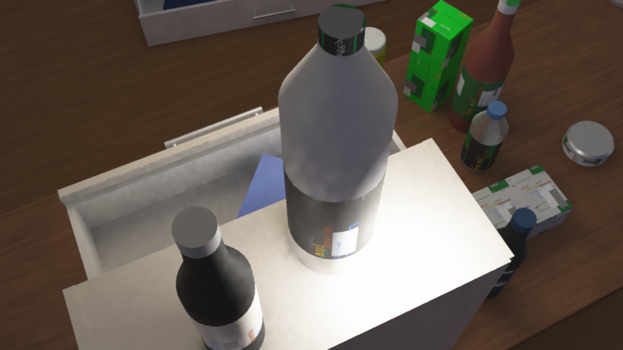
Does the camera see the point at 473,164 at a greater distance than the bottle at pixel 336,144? Yep.
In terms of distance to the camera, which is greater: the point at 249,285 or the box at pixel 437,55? box at pixel 437,55
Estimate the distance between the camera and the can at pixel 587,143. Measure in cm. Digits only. 111.3
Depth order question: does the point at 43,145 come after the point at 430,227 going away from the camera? Yep.
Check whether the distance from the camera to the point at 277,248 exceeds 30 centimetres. Yep.
